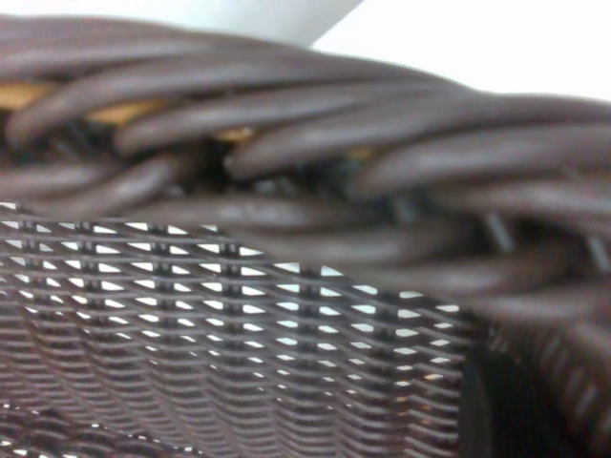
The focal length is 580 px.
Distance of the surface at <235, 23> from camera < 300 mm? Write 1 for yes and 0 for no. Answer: 0
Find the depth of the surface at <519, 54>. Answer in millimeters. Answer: around 310 mm
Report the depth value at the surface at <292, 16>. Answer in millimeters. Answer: around 426 mm
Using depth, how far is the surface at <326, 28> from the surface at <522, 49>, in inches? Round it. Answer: around 6 in
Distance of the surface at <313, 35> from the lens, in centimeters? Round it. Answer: around 41 cm
